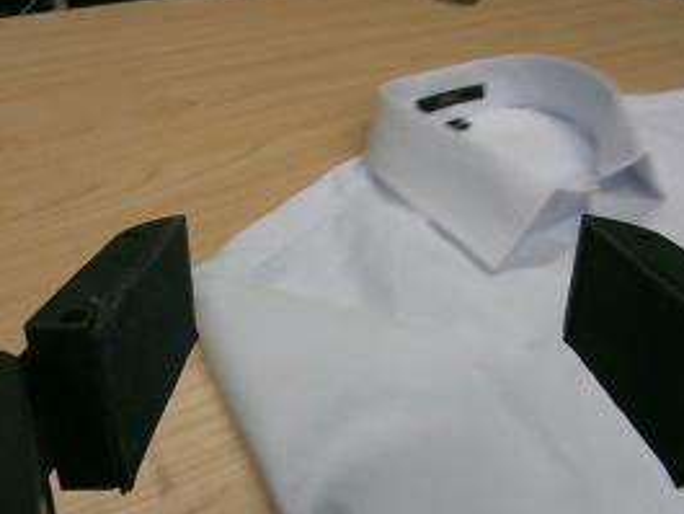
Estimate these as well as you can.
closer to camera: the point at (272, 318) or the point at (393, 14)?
The point at (272, 318).
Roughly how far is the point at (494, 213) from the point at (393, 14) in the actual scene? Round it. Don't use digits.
Twelve inches.
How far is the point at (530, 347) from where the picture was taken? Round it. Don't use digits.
Nine inches.
